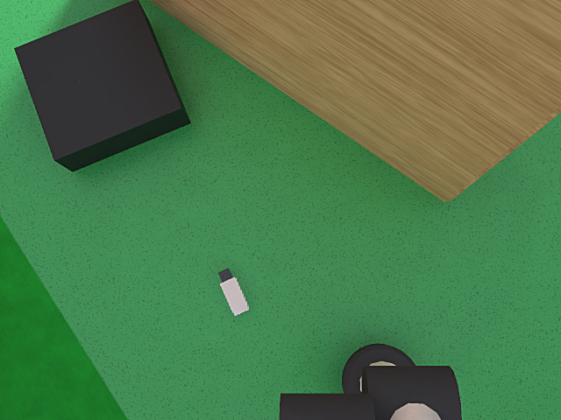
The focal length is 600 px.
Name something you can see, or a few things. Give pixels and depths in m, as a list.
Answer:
- USB stick [233, 292]: 0.637 m
- box [101, 87]: 0.639 m

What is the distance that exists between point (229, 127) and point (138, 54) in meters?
0.12

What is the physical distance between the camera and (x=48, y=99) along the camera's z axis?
0.64 meters

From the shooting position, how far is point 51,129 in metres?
0.63

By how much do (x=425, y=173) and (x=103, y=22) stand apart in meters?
0.38

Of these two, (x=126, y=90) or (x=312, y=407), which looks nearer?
(x=312, y=407)

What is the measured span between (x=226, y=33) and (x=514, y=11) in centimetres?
37.9

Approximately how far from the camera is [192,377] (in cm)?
63.3

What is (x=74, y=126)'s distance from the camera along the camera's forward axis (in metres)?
0.63

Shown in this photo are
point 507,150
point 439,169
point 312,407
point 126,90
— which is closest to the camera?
point 312,407

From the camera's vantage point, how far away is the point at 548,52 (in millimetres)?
322

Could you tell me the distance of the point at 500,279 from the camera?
25.10 inches

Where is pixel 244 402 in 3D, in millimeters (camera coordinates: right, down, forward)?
(-38, 201, 626)

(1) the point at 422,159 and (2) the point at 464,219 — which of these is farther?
(2) the point at 464,219

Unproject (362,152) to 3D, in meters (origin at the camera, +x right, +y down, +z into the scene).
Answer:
(0.091, -0.064, 0.668)

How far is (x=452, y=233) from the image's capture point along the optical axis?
648 mm

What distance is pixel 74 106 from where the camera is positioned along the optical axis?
2.089ft

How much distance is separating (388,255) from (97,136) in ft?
1.09
